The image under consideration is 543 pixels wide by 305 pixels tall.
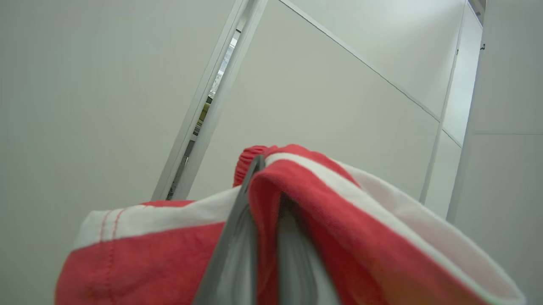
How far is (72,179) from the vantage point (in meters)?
0.423

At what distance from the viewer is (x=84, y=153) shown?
0.430 m

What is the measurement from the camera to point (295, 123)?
0.657 metres

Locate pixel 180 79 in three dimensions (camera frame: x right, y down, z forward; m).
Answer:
(-0.218, -0.182, 0.509)

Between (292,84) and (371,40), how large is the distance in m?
0.372

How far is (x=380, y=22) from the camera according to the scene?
74.8 centimetres

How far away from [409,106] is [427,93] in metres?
0.130

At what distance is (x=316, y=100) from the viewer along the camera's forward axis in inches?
26.70

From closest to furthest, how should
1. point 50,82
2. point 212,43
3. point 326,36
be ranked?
point 50,82
point 212,43
point 326,36

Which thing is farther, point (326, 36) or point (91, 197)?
point (326, 36)

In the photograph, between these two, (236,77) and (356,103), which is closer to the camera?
(236,77)

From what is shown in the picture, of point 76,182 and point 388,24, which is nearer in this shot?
point 76,182

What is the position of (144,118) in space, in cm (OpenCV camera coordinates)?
(-28.9, -7.8, 47.9)

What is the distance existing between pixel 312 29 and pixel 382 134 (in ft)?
1.545

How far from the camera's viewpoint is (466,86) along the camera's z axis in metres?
1.014

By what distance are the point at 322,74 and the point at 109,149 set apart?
0.625 m

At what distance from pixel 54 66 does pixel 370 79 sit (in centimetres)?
89.3

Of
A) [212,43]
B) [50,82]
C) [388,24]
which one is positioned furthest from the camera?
[388,24]

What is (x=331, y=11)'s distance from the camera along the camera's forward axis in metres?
0.664

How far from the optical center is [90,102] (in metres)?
0.429

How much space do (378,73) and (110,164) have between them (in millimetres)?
889

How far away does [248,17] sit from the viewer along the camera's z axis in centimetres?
57.7

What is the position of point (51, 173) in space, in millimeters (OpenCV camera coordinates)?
(-445, 43, 406)
